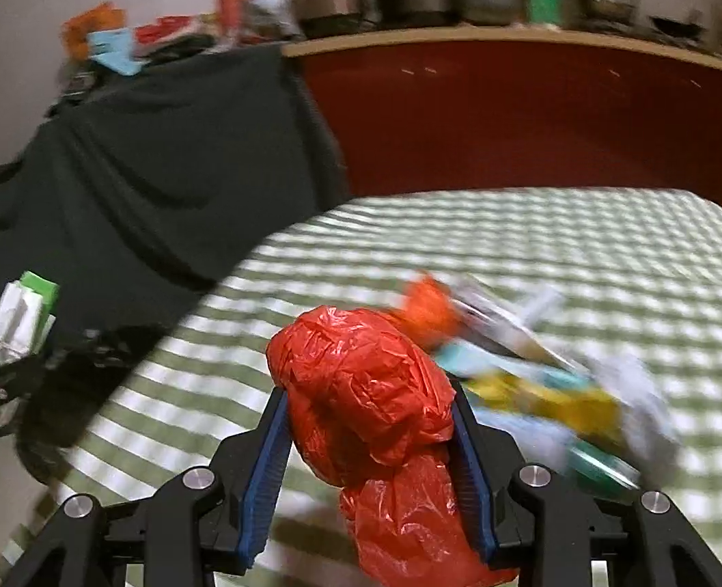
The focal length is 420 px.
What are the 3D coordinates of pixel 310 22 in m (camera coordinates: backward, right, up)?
(-1.181, -0.170, 0.902)

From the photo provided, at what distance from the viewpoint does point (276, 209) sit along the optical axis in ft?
4.42

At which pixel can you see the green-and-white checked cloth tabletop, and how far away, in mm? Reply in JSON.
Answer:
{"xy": [700, 313], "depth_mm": 249}

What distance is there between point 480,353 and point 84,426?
460 mm

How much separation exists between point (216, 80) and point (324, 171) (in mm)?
462

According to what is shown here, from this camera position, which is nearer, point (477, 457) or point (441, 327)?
point (477, 457)

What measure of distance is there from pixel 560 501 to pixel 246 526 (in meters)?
0.06

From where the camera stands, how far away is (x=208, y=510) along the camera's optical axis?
0.07 m

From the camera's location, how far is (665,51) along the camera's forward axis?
39.71 inches

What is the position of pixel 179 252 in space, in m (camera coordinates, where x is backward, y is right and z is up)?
(-1.371, -0.634, 0.144)

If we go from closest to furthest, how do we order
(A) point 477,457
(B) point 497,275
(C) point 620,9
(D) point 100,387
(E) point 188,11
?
1. (A) point 477,457
2. (B) point 497,275
3. (D) point 100,387
4. (C) point 620,9
5. (E) point 188,11

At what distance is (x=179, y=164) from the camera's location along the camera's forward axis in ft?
4.11

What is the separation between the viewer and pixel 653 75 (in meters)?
1.07

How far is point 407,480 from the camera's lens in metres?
0.09

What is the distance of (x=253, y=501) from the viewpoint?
0.234 ft

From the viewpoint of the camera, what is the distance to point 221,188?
4.279 ft

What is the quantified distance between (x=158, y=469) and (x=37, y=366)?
0.09 m

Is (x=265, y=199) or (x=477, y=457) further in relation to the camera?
(x=265, y=199)
